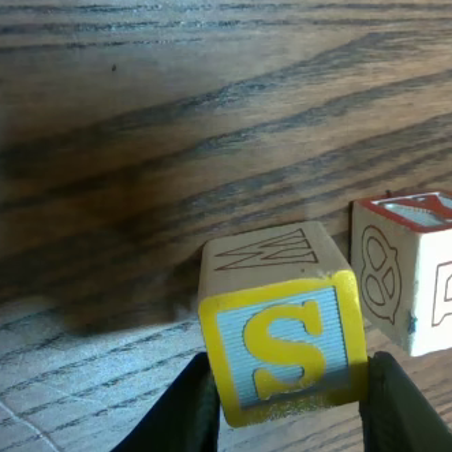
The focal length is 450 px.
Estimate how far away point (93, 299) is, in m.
0.102
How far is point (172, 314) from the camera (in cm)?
11.0
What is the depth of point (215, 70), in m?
0.097
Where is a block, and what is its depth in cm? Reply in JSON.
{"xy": [277, 292], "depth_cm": 8.1}
